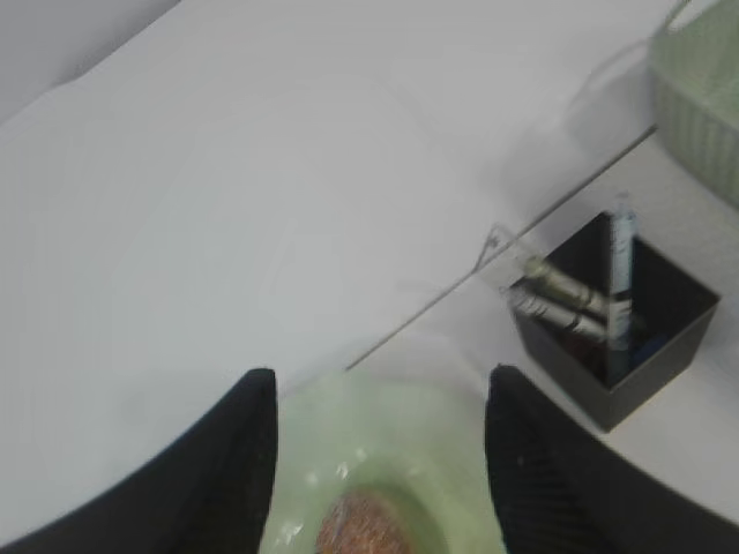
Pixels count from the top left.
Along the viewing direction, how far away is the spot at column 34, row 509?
0.469 m
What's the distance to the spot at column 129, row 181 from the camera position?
0.619 m
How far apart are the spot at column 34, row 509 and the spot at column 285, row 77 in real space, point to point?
0.464 m
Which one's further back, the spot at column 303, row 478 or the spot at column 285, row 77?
the spot at column 285, row 77
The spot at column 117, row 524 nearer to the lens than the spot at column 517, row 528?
yes
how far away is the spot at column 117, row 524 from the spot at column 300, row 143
0.517 m
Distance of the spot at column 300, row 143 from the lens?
0.561 m
